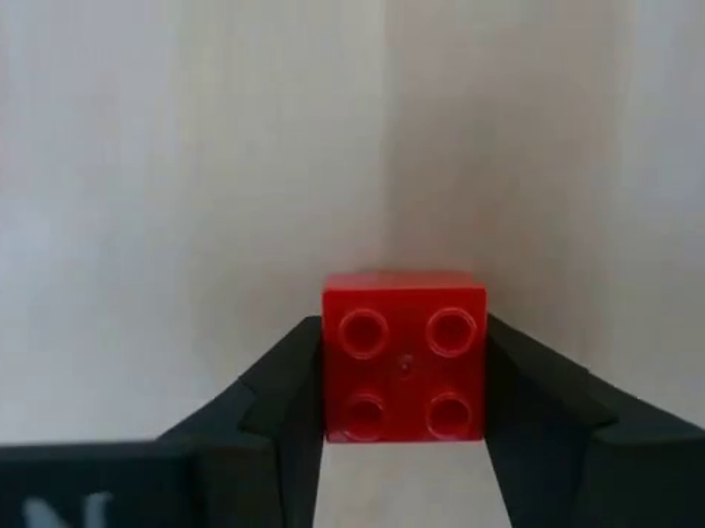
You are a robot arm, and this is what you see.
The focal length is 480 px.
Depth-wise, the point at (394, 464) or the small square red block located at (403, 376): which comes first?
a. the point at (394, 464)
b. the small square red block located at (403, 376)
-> b
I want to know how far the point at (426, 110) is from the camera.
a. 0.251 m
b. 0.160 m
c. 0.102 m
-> c
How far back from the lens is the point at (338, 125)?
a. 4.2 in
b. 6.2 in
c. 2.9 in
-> a
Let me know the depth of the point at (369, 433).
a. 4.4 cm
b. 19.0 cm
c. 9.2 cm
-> c
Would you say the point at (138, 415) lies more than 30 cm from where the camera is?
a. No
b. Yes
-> a
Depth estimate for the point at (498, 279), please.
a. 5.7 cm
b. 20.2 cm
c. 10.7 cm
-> c
